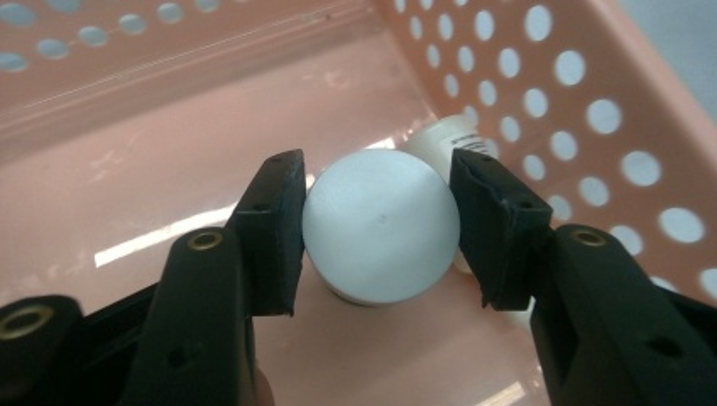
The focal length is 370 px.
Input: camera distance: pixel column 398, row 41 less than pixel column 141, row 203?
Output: No.
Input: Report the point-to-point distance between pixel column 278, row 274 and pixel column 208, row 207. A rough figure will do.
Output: 8 cm.
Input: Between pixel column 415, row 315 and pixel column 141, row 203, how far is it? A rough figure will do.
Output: 12 cm.
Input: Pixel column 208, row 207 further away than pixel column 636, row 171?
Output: Yes.
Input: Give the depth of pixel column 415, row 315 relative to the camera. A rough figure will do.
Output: 14 cm.
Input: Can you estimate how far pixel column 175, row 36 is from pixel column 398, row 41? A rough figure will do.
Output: 10 cm.
